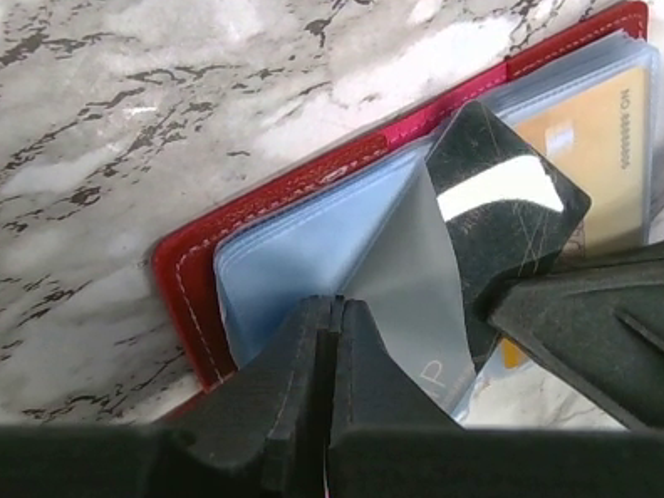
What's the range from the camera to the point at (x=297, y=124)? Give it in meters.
0.136 m
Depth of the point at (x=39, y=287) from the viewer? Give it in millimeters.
118 mm
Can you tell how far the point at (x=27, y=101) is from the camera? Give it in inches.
4.1 in
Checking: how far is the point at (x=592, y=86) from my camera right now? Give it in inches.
6.4 in
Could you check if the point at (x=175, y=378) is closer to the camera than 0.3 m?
yep
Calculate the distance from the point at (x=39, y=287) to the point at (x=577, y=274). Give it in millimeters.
133 mm
